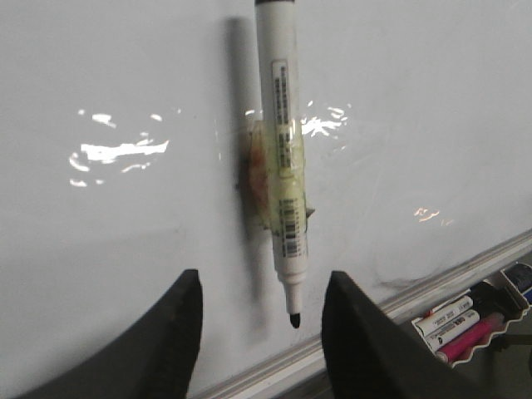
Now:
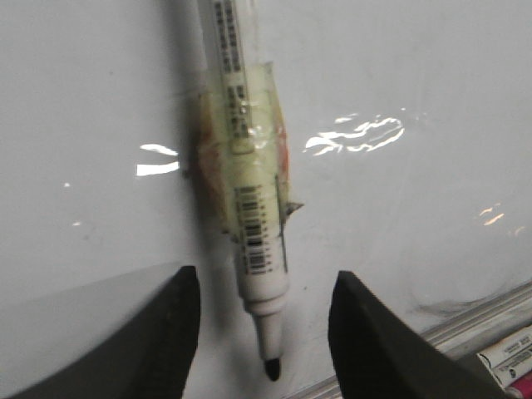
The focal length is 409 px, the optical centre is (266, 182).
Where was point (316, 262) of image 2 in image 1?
[316, 249]
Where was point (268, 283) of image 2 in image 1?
[297, 263]
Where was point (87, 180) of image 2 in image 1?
[176, 190]
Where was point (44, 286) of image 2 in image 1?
[147, 262]
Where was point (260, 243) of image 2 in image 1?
[294, 236]
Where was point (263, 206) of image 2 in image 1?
[297, 212]
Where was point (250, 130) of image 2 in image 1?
[291, 162]
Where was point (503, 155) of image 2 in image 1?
[441, 175]
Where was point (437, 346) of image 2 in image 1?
[392, 311]
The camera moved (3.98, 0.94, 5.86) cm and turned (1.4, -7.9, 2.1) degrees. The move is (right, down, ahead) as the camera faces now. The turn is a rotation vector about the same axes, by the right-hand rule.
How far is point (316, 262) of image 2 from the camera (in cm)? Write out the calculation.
Same point in image 1: (316, 249)
Lens distortion: small
Corrected for the turn = (316, 249) rotated by (-1.4, 7.9, -2.1) degrees = (378, 258)
Shift in x = 378 − 316 = 62 px
Pixels from centre = 378 − 266 = 112 px
Depth = (focal length × move right − pixels from centre × move ahead) / shift = (409 × 3.98 − 112 × 5.86) / 62 = (1627.82 − 656.32) / 62 = 971.5 / 62 = 15.7 cm
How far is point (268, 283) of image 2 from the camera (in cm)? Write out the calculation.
Same point in image 1: (297, 263)
Lens distortion: small
Corrected for the turn = (297, 263) rotated by (-1.4, 7.9, -2.1) degrees = (358, 273)
Shift in x = 358 − 268 = 90 px
Pixels from centre = 358 − 266 = 92 px
Depth = (focal length × move right − pixels from centre × move ahead) / shift = (409 × 3.98 − 92 × 5.86) / 90 = (1627.82 − 539.12) / 90 = 1088.7 / 90 = 12.1 cm
